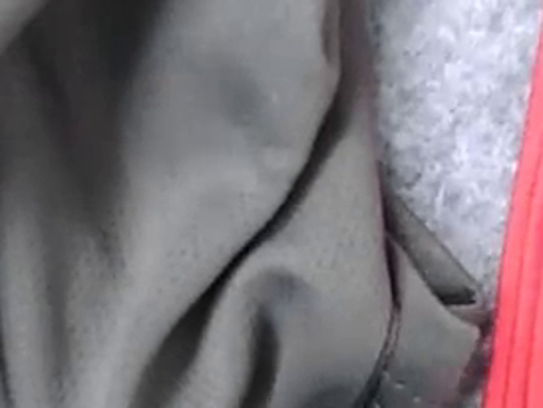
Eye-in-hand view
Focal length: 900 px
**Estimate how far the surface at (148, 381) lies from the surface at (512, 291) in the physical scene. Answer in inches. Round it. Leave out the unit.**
2

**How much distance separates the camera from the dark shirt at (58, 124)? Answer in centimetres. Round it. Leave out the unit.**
12

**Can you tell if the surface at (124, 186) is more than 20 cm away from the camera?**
no

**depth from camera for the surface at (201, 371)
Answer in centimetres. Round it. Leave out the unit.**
11

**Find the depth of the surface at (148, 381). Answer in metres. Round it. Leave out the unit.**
0.11

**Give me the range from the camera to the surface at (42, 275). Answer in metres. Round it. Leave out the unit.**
0.11

